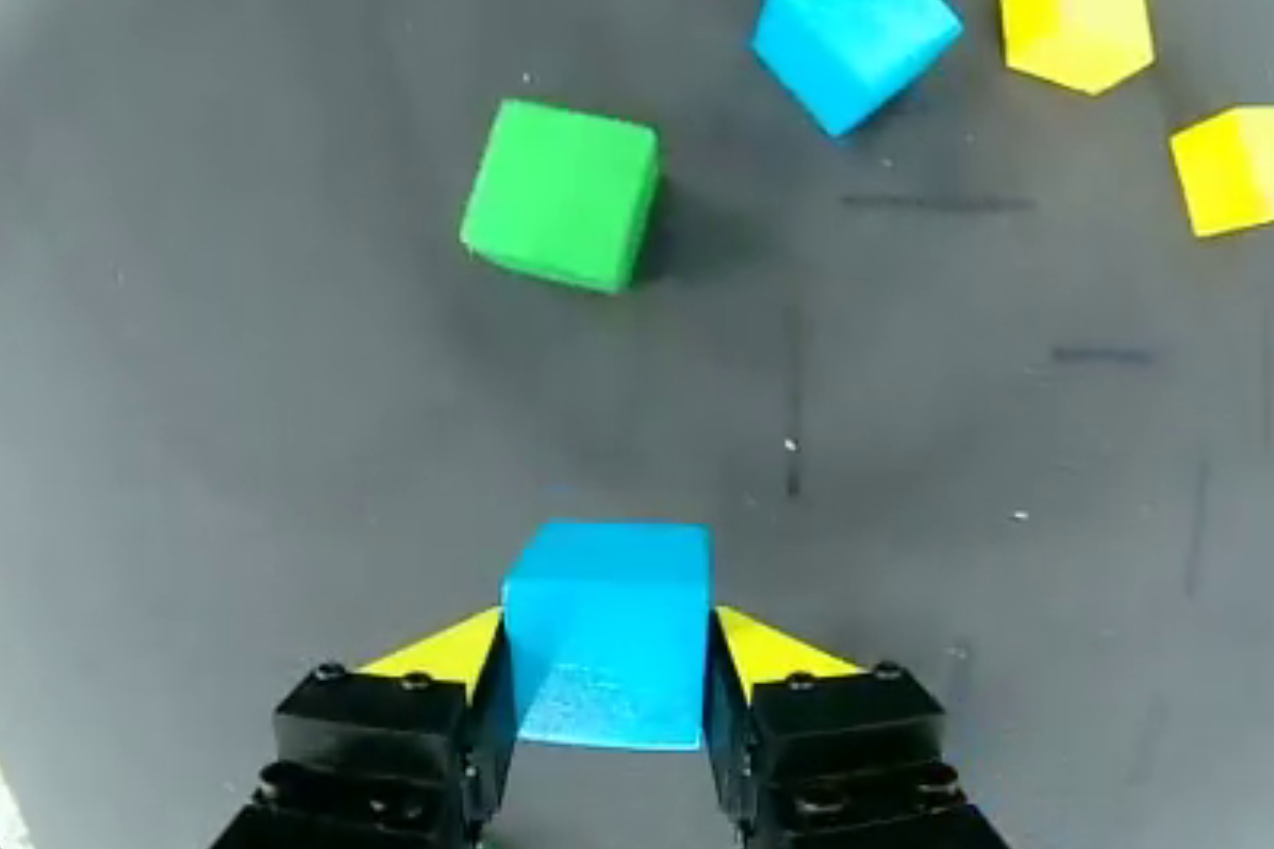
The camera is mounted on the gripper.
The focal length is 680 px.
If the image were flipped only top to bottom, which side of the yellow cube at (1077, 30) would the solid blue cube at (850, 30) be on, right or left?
left
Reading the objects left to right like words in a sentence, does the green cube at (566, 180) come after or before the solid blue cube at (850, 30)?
before
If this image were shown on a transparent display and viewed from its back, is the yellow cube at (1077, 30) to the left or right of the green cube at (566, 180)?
left
